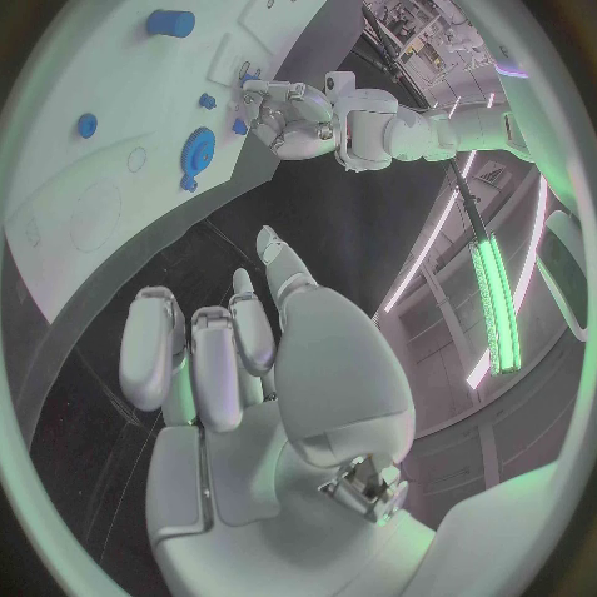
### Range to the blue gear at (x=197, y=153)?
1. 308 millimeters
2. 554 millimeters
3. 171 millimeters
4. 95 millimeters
3.

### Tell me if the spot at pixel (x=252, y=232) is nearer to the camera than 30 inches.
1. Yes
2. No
2.

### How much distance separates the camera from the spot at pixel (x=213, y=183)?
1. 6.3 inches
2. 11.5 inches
2.

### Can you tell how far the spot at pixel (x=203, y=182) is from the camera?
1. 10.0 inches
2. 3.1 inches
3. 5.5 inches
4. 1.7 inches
1.

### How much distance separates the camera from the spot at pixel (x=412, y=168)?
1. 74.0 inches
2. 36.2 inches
2.

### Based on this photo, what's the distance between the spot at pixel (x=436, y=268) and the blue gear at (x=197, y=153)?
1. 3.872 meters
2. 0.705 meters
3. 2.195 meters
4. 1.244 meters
1.

